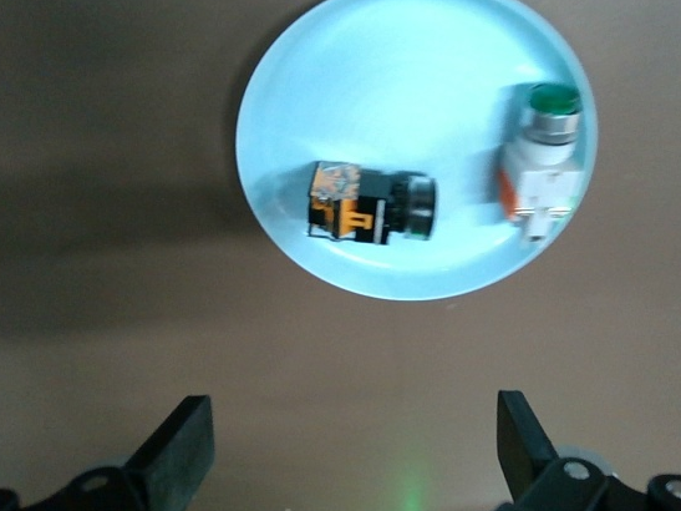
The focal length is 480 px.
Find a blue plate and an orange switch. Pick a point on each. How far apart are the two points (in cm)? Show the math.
Blue plate: at (360, 55), depth ~ 23.6 cm
Orange switch: at (369, 205), depth ~ 24.5 cm
Difference across the image ~ 7.3 cm
Depth difference = 24.5 - 23.6 = 0.9 cm
Straight-line distance = sqrt(difference across the image**2 + depth difference**2) = sqrt(7.3**2 + 0.9**2) = 7.4 cm
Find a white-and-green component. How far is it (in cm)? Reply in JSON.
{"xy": [542, 163], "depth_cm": 23.7}
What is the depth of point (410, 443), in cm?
42.7
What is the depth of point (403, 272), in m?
0.308
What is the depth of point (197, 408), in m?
0.138
